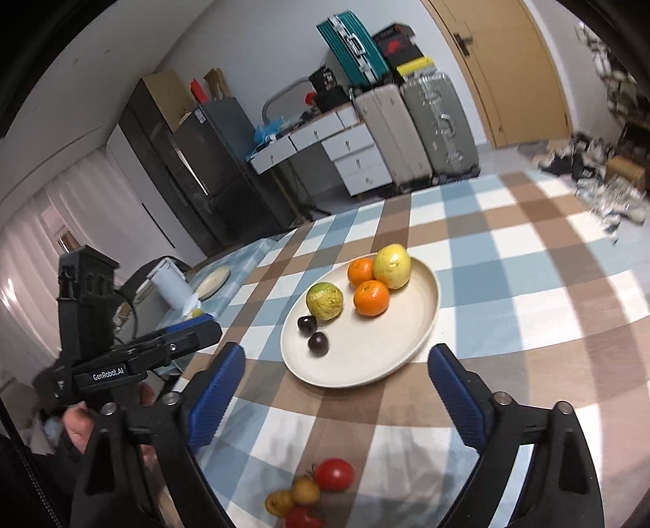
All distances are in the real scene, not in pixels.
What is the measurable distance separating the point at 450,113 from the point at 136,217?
3.674 metres

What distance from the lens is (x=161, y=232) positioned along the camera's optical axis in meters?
2.798

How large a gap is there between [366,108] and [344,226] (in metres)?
1.282

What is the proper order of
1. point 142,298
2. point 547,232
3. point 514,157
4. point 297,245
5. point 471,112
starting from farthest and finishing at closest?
point 471,112
point 514,157
point 142,298
point 297,245
point 547,232

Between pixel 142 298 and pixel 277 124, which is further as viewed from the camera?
pixel 277 124

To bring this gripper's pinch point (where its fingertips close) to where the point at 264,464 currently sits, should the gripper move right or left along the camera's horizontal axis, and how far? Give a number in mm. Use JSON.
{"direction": "left", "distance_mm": 75}

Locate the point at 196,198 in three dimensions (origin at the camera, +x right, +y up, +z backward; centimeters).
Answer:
(-148.6, 88.3, -224.5)

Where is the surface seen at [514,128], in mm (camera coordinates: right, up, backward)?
(1502, 1285, -1395)

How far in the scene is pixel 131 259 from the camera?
2.483 meters

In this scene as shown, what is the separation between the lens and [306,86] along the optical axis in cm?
160.5

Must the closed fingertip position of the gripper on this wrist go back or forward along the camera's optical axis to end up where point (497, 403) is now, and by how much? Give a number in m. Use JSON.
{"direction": "back", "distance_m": 0.063}

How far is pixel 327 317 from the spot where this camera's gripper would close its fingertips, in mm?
176

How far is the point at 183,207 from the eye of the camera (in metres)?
2.383

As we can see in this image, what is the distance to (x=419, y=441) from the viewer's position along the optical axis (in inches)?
6.35

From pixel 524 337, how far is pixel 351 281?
21.7 centimetres

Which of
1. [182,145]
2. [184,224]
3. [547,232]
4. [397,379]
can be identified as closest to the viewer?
[397,379]

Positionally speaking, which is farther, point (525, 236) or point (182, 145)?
point (182, 145)

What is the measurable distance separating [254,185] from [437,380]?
2139 millimetres

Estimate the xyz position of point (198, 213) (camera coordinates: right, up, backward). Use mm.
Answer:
(-1517, 756, -2381)

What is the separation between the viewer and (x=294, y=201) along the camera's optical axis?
222.2 centimetres

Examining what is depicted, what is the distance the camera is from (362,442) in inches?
7.16

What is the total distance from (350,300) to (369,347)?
8.6cm

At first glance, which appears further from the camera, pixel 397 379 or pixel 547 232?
pixel 547 232

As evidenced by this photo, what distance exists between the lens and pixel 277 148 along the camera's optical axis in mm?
1645

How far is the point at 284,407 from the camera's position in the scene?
24.9 centimetres

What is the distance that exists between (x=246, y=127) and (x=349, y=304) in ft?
7.582

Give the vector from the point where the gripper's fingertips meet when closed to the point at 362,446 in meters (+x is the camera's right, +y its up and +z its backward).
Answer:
(0.021, -0.105, -0.050)
